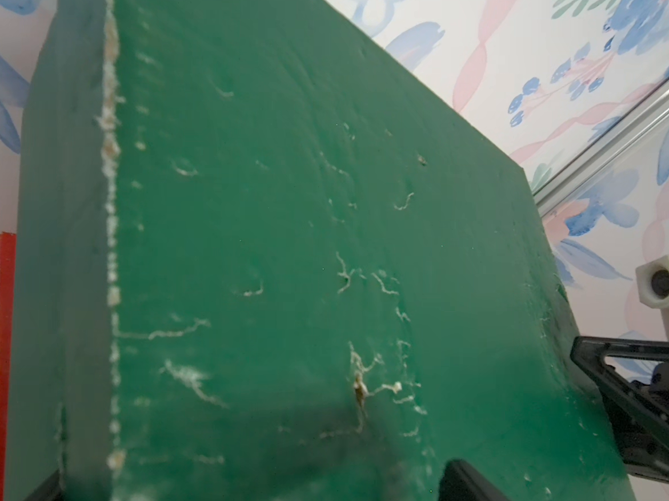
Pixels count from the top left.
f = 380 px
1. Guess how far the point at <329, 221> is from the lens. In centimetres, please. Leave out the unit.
11.7
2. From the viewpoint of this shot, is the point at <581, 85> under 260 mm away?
no
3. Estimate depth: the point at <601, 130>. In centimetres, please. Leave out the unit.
65.5
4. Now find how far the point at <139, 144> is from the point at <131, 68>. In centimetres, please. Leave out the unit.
1.7
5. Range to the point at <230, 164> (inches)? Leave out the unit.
3.6
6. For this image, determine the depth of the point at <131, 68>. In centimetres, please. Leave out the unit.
7.6
